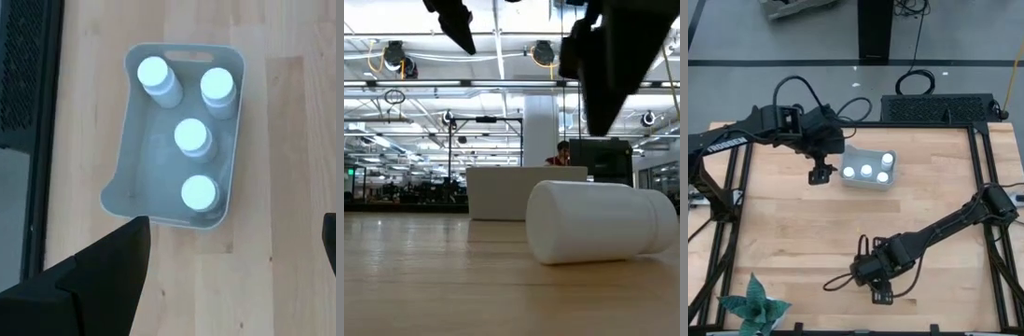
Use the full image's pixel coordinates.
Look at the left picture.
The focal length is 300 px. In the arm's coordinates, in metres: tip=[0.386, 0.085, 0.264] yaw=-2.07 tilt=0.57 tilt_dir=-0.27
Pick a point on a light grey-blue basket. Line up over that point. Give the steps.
Light grey-blue basket: at (150, 178)
Where the gripper would land: (247, 229)
Offset right in the picture ≈ -0.123 m
Offset up in the picture ≈ 0.067 m
Picture right, in the arm's axes = (cos(yaw), sin(yaw)) = (cos(-2.07), sin(-2.07)) = (-0.479, -0.878)
Picture up, in the arm's axes = (-sin(yaw), cos(yaw)) = (0.878, -0.479)
Move = offset right × picture right + offset up × picture up = -0.123 × (-0.479, -0.878) + 0.067 × (0.878, -0.479) = (0.118, 0.076) m
Goal = tip + move = (0.386, 0.085) + (0.118, 0.076) = (0.504, 0.161) m
Distance to move = √(0.118² + 0.076²) = 0.140 m
Already lined up (within 0.02 m)? 0.140 ≥ 0.02, so no
